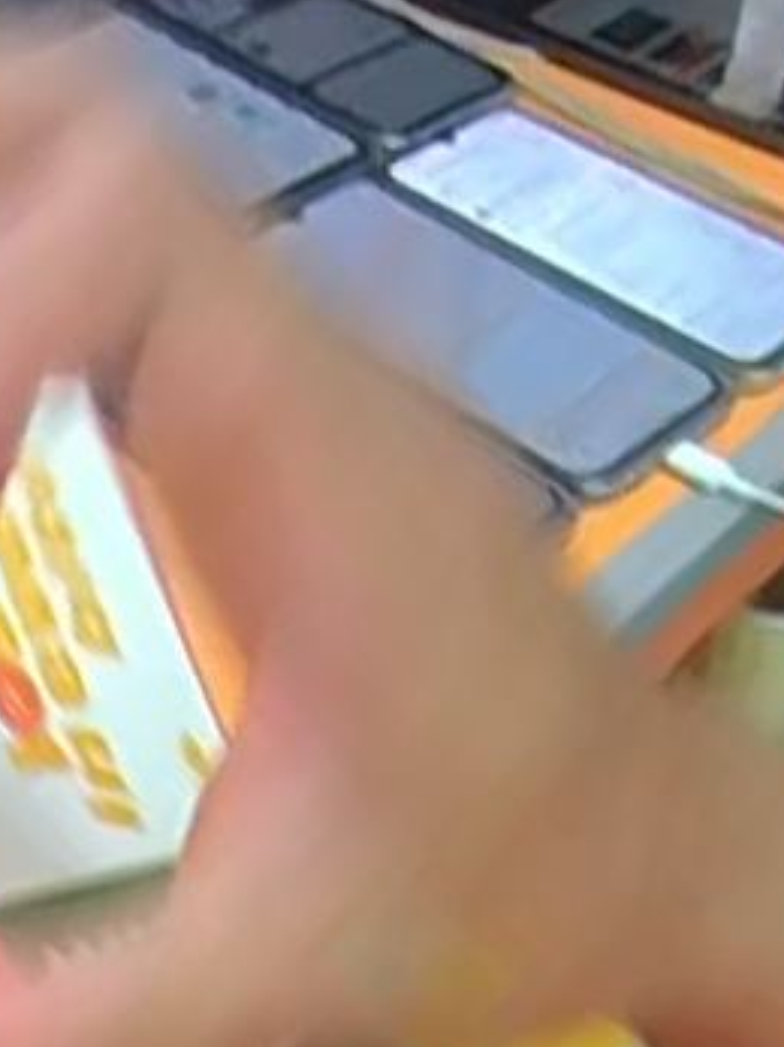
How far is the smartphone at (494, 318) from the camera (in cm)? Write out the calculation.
Opposite edges: (297, 213), (665, 451)
Real size across the view ≈ 14.4 cm
Size in pixels = √((665 - 297)² + (451 - 213)²) = 438 px
Focal length ≈ 1900 px
Depth = focal length · real size / size in pixels = 1900 · 14.4 / 438 = 62.5 cm
